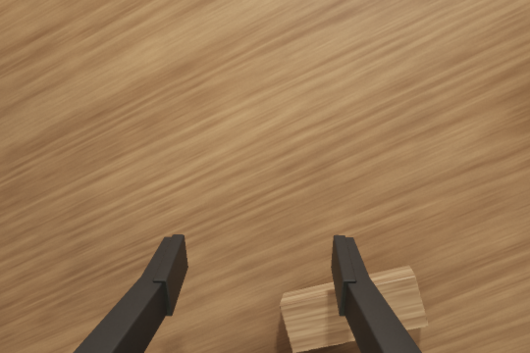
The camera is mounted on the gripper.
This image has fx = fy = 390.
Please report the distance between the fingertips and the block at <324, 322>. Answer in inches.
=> 1.9
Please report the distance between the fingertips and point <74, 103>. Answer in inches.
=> 5.3
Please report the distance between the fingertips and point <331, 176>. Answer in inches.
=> 2.1
